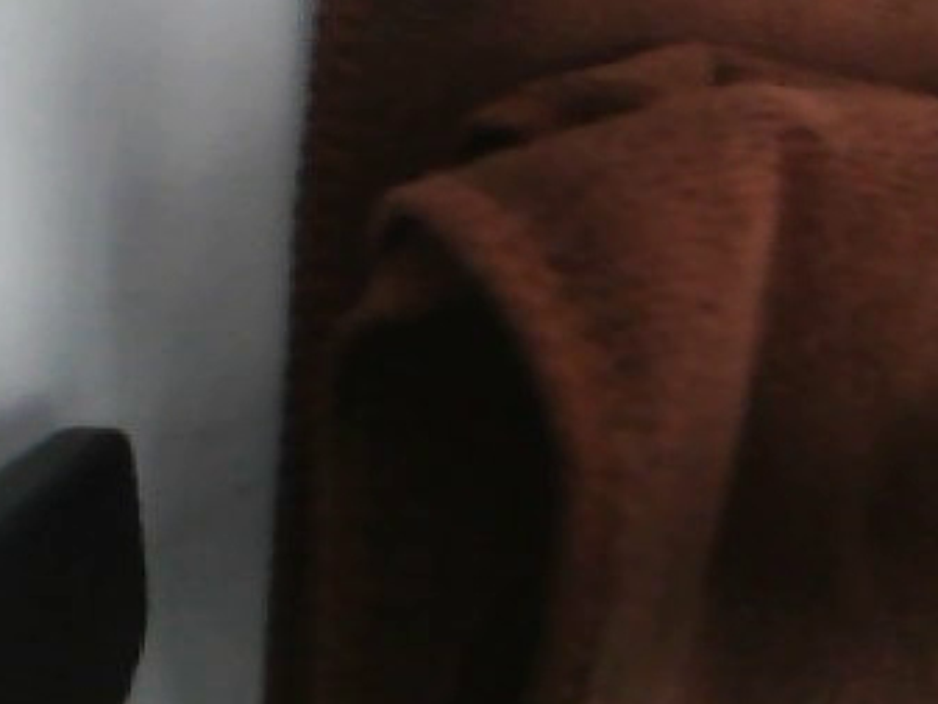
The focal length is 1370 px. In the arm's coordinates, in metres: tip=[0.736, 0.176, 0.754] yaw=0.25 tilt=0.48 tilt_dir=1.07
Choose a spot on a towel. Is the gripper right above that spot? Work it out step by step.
Towel: at (794, 143)
Going straight down, the gripper lands at: (600, 520)
Offset right in the picture ≈ 0.018 m
Offset up in the picture ≈ 0.034 m
Picture right, in the arm's axes = (cos(yaw), sin(yaw)) = (cos(0.25), sin(0.25)) = (0.969, 0.247)
Picture up, in the arm's axes = (-sin(yaw), cos(yaw)) = (-0.247, 0.969)
Move = offset right × picture right + offset up × picture up = 0.018 × (0.969, 0.247) + 0.034 × (-0.247, 0.969) = (0.009, 0.037) m
New position = tip + move = (0.736, 0.176) + (0.009, 0.037) = (0.745, 0.213) m
Length of the move = √(0.009² + 0.037²) = 0.038 m
Lined up (within 0.02 m)? 0.038 ≥ 0.02, so no
